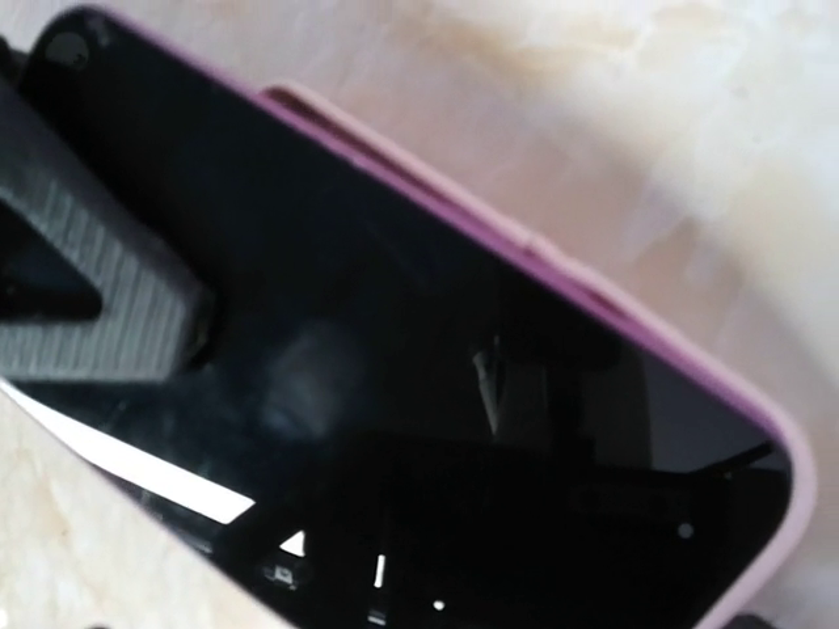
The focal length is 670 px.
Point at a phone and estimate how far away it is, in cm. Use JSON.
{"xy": [493, 448], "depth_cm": 9.4}
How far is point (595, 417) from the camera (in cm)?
9.1
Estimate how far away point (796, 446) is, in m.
0.095
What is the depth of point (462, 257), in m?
0.093
